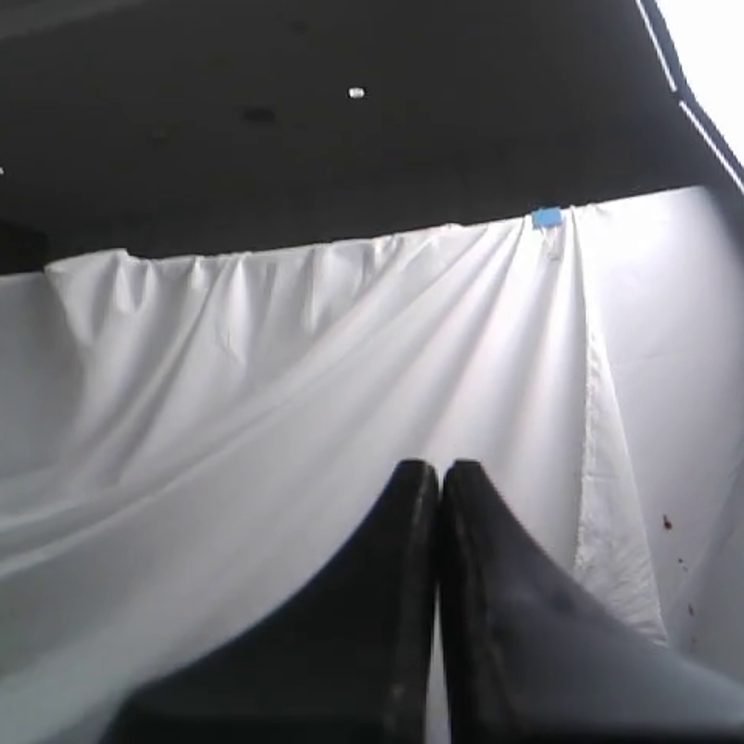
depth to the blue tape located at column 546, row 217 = 129.1 cm
